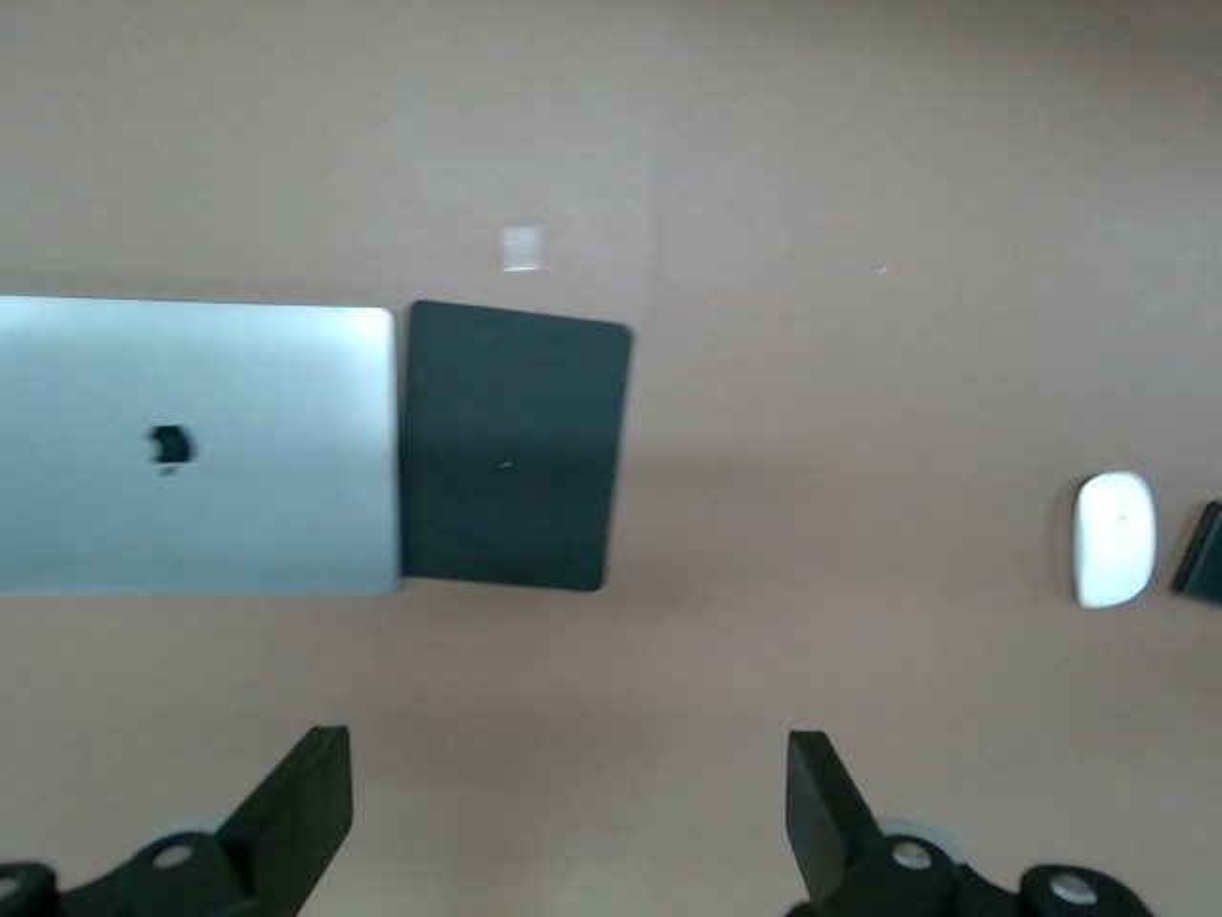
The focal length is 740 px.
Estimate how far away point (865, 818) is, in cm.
11.5
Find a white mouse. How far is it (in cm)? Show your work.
Location: (1114, 516)
Edges: (1116, 472), (1116, 604)
Size in the image = 604 - 472 = 132 px
Actual size ~ 11.1 cm
Depth = focal length * actual size / size in the image = 740 * 11.1 / 132 = 62.2 cm
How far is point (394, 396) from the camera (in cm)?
52.7
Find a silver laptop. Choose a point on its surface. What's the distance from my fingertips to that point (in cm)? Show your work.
Where the fingertips would meet: pixel (570, 746), depth ~ 16.4 cm
Silver laptop: pixel (197, 447), depth ~ 51.9 cm
Forward = object depth - fingertip depth = 51.9 - 16.4 = 35.5 cm
Right of the fingertips ~ -28.6 cm
Down from the fingertips ~ -7.6 cm
Straight-line distance = sqrt(forward**2 + right**2 + down**2) = sqrt(35.5**2 + (-28.6)**2 + (-7.6)**2) = 46.2 cm
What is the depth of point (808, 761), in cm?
13.2
